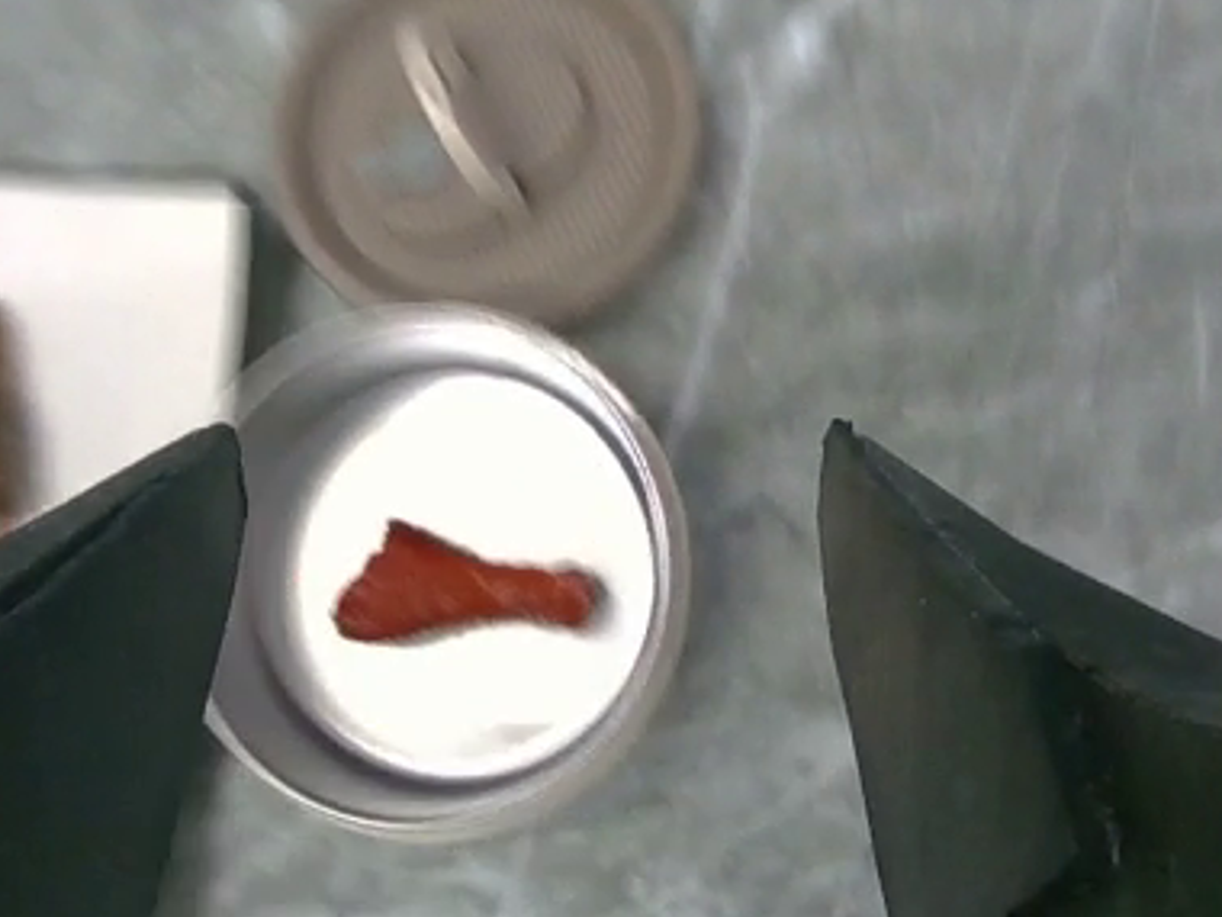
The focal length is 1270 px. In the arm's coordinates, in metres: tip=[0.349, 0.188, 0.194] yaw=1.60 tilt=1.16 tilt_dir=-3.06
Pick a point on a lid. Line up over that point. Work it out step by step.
Lid: pixel (490, 120)
Going straight down, the gripper lands at: (638, 568)
Gap right in the picture: about -0.038 m
Gap up in the picture: about 0.117 m
Picture right, in the arm's axes = (cos(yaw), sin(yaw)) = (cos(1.60), sin(1.60)) = (-0.029, 1.000)
Picture up, in the arm's axes = (-sin(yaw), cos(yaw)) = (-1.000, -0.029)
Move = gap right * picture right + gap up * picture up = -0.038 * (-0.029, 1.000) + 0.117 * (-1.000, -0.029) = (-0.116, -0.041) m
Target = tip + move = (0.349, 0.188) + (-0.116, -0.041) = (0.233, 0.147) m
Distance to move = sqrt((-0.116)^2 + (-0.041)^2) = 0.123 m
Lined up to begin with (within 0.02 m)? 0.123 >= 0.02, so no
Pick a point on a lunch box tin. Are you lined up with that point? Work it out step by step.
Lunch box tin: pixel (455, 423)
Going straight down, the gripper lands at: (638, 568)
Gap right in the picture: about -0.046 m
Gap up in the picture: about 0.036 m
Picture right, in the arm's axes = (cos(yaw), sin(yaw)) = (cos(1.60), sin(1.60)) = (-0.029, 1.000)
Picture up, in the arm's axes = (-sin(yaw), cos(yaw)) = (-1.000, -0.029)
Move = gap right * picture right + gap up * picture up = -0.046 * (-0.029, 1.000) + 0.036 * (-1.000, -0.029) = (-0.035, -0.047) m
Target = tip + move = (0.349, 0.188) + (-0.035, -0.047) = (0.314, 0.141) m
Distance to move = sqrt((-0.035)^2 + (-0.047)^2) = 0.059 m
Lined up (within 0.02 m)? 0.059 >= 0.02, so no
